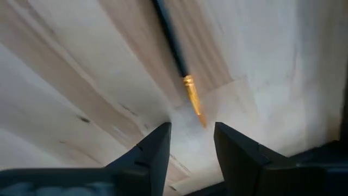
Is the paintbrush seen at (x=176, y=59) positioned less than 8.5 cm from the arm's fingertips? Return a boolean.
true
